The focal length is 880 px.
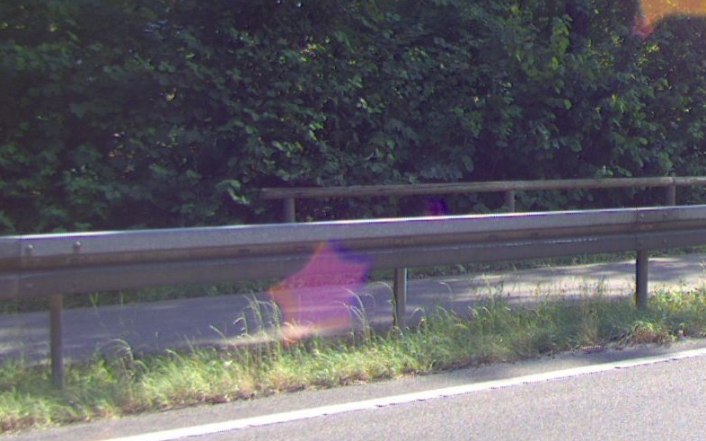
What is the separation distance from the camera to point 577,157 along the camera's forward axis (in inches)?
406

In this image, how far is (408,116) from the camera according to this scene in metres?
9.59

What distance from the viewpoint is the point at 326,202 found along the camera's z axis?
361 inches

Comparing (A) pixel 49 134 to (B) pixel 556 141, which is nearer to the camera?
(A) pixel 49 134

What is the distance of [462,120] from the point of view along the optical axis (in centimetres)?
988

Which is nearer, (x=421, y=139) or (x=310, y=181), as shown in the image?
(x=310, y=181)

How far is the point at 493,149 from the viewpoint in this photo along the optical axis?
10.8 meters

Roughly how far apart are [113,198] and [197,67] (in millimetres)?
1340

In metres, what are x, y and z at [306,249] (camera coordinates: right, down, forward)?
(-0.26, 0.16, 5.64)

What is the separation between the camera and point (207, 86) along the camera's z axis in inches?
342

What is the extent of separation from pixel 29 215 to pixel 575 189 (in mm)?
6023

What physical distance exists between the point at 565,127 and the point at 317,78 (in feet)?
11.4

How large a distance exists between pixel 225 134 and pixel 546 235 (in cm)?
353

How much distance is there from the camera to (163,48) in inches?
345

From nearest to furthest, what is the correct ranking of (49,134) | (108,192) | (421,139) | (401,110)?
(108,192), (49,134), (401,110), (421,139)

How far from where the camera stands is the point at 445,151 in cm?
976

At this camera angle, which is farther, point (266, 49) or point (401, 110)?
point (401, 110)

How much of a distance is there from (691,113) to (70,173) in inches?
305

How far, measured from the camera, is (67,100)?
8.38m

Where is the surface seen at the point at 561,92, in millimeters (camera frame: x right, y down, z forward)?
(2471, -1454, 10286)

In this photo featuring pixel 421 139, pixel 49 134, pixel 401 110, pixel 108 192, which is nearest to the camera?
pixel 108 192

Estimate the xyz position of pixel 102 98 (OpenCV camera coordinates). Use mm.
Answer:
(-2204, -1086, 8557)

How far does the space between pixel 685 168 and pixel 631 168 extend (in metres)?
0.85
